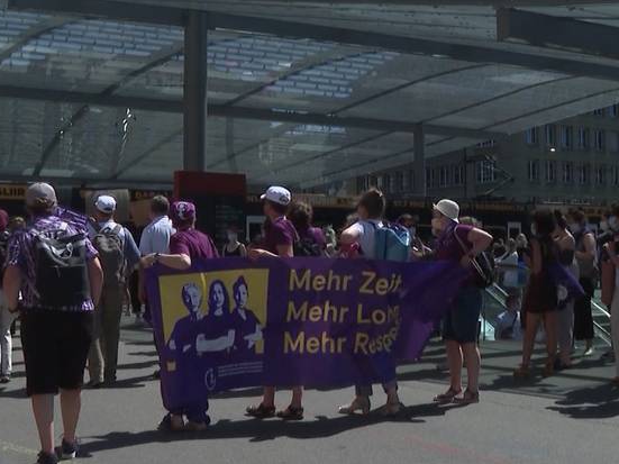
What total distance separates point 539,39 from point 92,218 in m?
9.14

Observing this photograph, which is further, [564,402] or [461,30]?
[461,30]

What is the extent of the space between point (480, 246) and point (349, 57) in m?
22.4

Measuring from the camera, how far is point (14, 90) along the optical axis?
3558 cm

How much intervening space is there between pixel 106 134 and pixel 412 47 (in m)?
20.4

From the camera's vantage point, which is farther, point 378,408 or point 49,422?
point 378,408

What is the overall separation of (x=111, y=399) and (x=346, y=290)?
2.56 m

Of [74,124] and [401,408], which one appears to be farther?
[74,124]

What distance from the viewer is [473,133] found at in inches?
1748

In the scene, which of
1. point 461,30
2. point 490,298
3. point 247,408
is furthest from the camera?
point 461,30

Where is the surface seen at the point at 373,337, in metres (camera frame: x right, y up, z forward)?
(0.53, -0.87, 8.40)

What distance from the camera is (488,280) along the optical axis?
8.81 m

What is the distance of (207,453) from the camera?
22.5 feet

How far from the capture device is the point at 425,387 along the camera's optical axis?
10233 millimetres

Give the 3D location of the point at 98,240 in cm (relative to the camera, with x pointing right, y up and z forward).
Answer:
(-171, -7, 828)

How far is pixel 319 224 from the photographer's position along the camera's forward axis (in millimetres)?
27961

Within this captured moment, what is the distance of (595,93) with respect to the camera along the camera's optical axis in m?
35.2

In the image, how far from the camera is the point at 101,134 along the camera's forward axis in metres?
44.7

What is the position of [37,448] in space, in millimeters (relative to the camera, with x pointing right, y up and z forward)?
(-1889, -1507, 7097)

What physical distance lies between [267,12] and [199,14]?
6.84 ft

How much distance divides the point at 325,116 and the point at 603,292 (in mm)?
30362

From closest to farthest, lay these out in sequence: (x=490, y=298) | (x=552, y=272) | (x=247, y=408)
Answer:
(x=247, y=408) → (x=552, y=272) → (x=490, y=298)

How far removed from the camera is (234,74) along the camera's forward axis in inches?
1299
